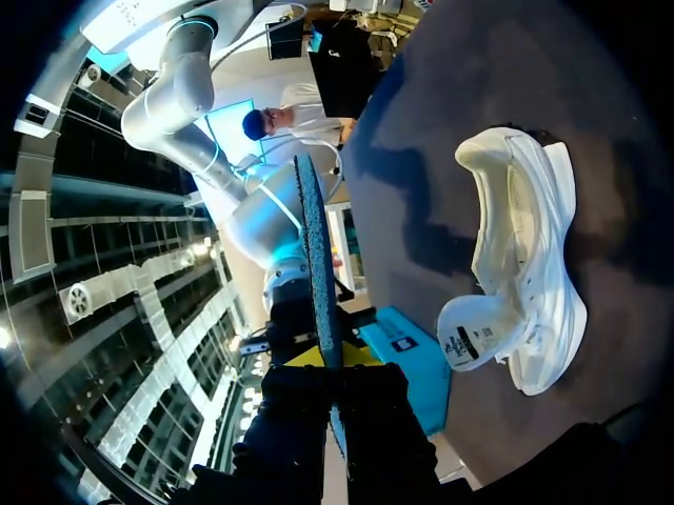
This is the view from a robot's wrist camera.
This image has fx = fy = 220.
(1) What's the z-distance of pixel (423, 169) from the camera? Roughly is fine.
Solution: Roughly 38 centimetres
(2) What is the distance between the camera and pixel (237, 363)? Roughly is fine.
Solution: Roughly 575 centimetres
(3) For pixel (162, 364) and pixel (411, 269), whose distance to the camera is larger?
Solution: Pixel (162, 364)
(4) distance from camera to pixel (482, 336)? Roughly is fine.
Solution: Roughly 15 centimetres
